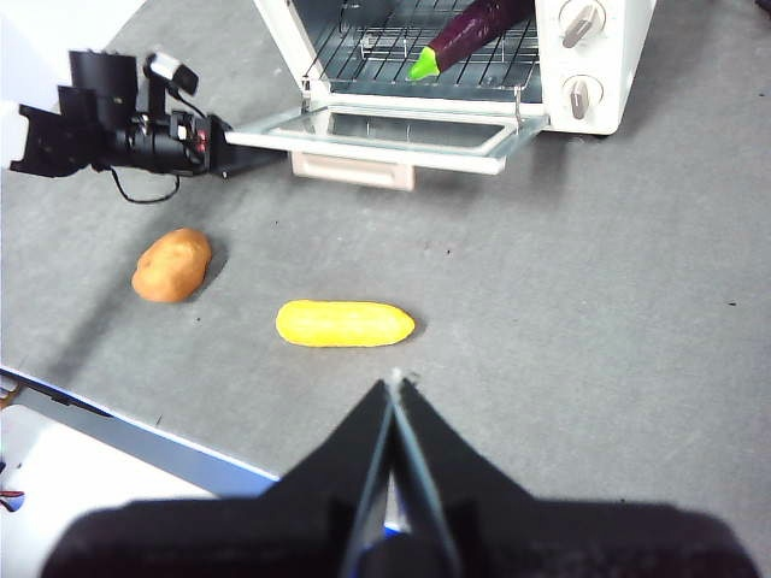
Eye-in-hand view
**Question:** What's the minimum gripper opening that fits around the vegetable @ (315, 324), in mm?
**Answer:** 41 millimetres

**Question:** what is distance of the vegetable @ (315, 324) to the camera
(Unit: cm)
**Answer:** 50.3 centimetres

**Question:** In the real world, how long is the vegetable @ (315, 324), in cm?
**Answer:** 13.3 centimetres

